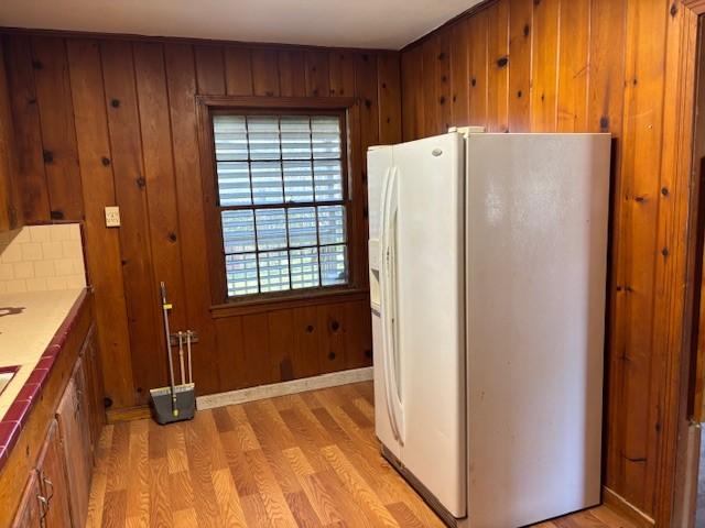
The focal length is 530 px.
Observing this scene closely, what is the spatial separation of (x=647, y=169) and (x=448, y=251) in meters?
0.81

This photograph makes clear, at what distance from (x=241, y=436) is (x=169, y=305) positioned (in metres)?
0.93

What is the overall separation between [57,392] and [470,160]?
172cm

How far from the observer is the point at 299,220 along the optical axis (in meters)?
3.67

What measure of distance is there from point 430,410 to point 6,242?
8.14ft

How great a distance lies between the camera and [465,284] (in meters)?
2.01

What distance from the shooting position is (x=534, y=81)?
2521 millimetres

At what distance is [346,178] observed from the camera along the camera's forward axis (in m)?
3.74

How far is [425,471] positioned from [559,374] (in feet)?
2.32

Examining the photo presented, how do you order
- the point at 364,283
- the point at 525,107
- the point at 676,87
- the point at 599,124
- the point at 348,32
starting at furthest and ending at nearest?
the point at 364,283 > the point at 348,32 > the point at 525,107 > the point at 599,124 > the point at 676,87

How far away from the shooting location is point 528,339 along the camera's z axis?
212cm

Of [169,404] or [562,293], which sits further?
[169,404]

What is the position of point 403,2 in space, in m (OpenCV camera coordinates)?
(0.26, -1.35, 2.76)

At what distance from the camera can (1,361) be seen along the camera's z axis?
1775 mm

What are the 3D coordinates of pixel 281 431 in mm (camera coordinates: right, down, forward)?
(-423, 1000, 3184)

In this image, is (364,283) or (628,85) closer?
(628,85)

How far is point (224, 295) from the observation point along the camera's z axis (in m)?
3.55

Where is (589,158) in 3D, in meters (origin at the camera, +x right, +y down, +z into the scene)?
(0.94, -0.42, 2.11)

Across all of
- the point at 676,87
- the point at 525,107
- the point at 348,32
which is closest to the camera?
the point at 676,87

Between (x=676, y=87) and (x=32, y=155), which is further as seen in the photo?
(x=32, y=155)

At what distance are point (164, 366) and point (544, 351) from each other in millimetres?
2393

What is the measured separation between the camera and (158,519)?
2371 millimetres

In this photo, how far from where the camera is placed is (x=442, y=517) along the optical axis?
7.49 ft
